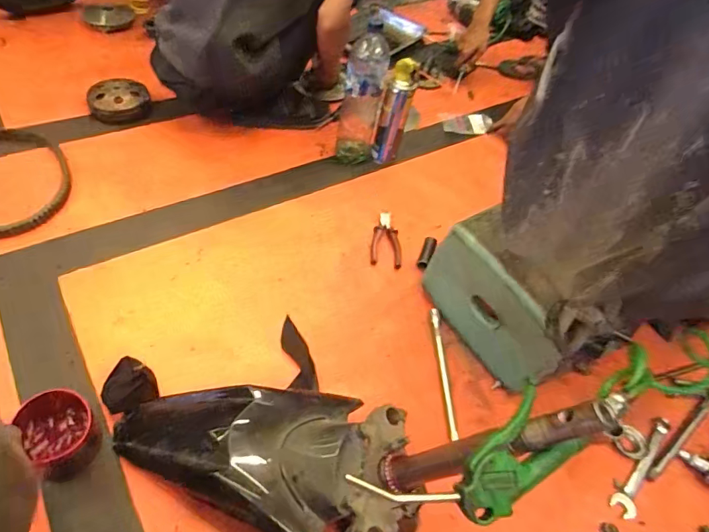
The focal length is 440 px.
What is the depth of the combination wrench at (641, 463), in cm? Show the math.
Opposite edges: (660, 417), (621, 518)
Physical size across the view ≈ 16.8 cm
Size in the image = sqrt((660 - 621)^2 + (518 - 417)^2) = 108 px
Depth = focal length * physical size / size in the image = 440 * 16.8 / 108 = 68.4 cm
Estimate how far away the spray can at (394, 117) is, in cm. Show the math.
Opposite edges: (408, 58), (380, 164)
Physical size across the view ≈ 25.8 cm
Size in the image = sqrt((408 - 380)^2 + (164 - 58)^2) = 110 px
Depth = focal length * physical size / size in the image = 440 * 25.8 / 110 = 103.2 cm
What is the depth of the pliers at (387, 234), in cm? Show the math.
Opposite edges: (383, 212), (397, 269)
Physical size across the view ≈ 12.5 cm
Size in the image = sqrt((397 - 383)^2 + (269 - 212)^2) = 59 px
Depth = focal length * physical size / size in the image = 440 * 12.5 / 59 = 93.2 cm
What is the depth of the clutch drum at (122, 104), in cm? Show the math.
Opposite edges: (86, 101), (151, 101)
Physical size across the view ≈ 16.8 cm
Size in the image = 151 - 86 = 65 px
Depth = focal length * physical size / size in the image = 440 * 16.8 / 65 = 113.7 cm
